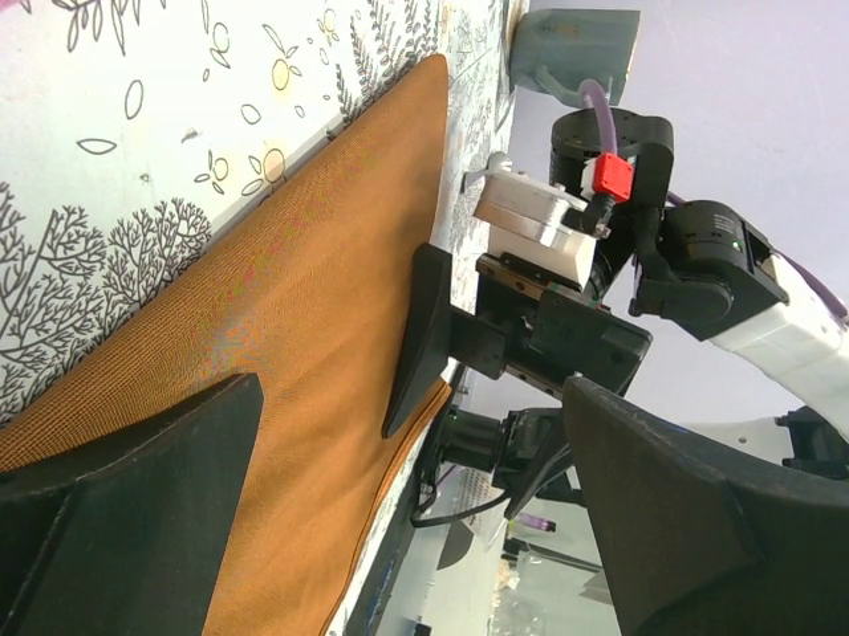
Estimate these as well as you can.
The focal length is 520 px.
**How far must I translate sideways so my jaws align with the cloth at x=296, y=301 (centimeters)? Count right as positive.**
-3.7

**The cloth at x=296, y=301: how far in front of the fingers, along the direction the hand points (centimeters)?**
3.2

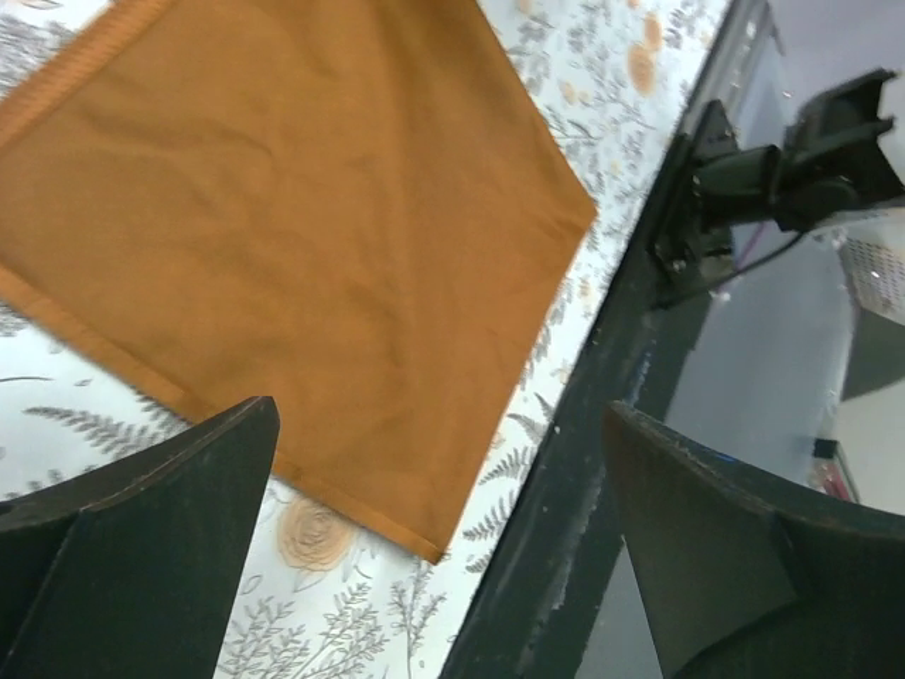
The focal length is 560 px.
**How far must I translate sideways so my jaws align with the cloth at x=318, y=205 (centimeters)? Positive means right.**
-5.3

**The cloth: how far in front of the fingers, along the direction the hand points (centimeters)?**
11.8

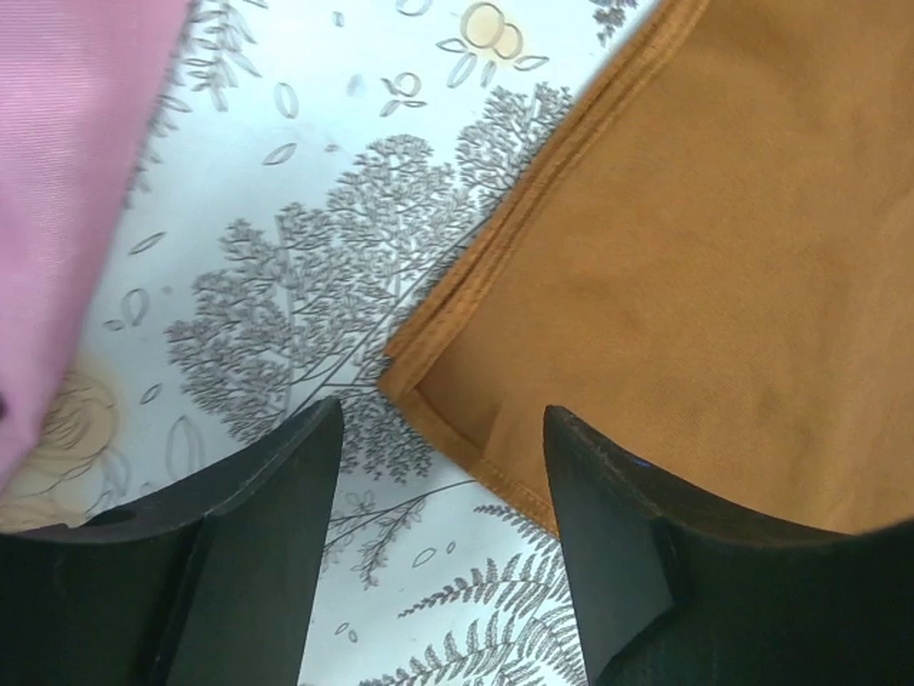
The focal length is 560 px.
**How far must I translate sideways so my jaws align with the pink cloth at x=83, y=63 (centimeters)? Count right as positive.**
-6.2

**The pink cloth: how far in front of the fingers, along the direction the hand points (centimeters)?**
1.7

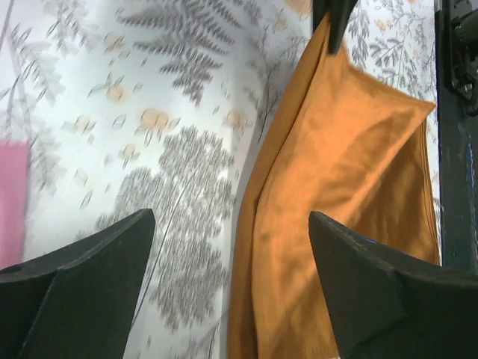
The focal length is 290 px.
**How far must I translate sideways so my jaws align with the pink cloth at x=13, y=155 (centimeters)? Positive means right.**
-9.8

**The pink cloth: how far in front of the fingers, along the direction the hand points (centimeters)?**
1.1

